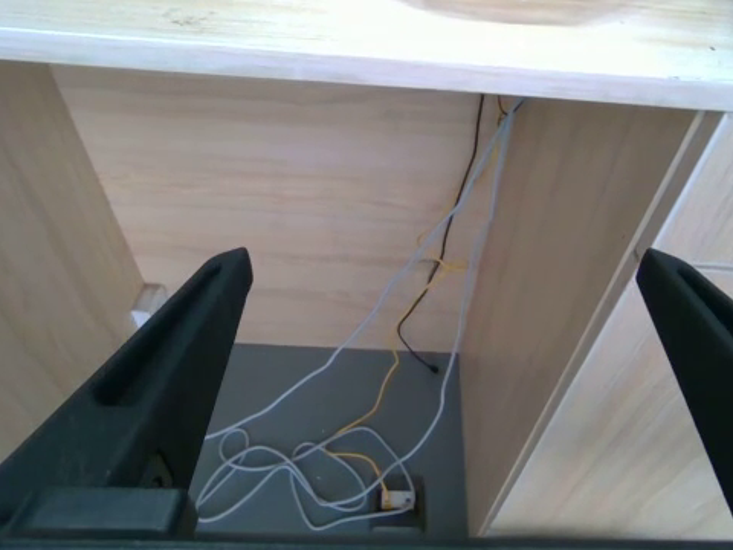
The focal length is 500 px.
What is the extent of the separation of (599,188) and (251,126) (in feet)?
2.094

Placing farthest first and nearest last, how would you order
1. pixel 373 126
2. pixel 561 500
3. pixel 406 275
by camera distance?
pixel 406 275
pixel 373 126
pixel 561 500

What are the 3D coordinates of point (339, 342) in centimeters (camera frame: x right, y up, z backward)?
(-6.3, -17.5, -132.4)

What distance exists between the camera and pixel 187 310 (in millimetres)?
108

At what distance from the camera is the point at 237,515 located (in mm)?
1084

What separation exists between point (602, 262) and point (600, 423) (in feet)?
0.730

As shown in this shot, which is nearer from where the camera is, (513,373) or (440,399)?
(513,373)

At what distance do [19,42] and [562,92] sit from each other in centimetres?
29.1

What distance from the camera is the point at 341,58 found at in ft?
0.908

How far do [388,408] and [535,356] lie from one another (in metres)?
0.640

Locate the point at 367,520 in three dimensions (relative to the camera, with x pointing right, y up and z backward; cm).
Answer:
(0.5, -50.8, -105.9)

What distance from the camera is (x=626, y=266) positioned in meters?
0.392

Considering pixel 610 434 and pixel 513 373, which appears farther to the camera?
pixel 513 373

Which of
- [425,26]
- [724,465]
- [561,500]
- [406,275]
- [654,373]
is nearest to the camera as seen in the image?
[724,465]

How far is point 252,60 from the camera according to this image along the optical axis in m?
0.279

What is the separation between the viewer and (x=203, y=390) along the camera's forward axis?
105 millimetres

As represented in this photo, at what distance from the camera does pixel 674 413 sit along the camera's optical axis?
0.526 m

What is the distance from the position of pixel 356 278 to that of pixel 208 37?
881 millimetres

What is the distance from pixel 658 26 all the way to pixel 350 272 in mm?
850

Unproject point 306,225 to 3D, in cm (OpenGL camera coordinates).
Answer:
(-11.8, 10.0, -105.7)

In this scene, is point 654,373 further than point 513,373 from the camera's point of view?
No

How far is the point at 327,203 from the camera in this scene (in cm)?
101.5

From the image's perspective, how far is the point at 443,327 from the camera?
1238mm
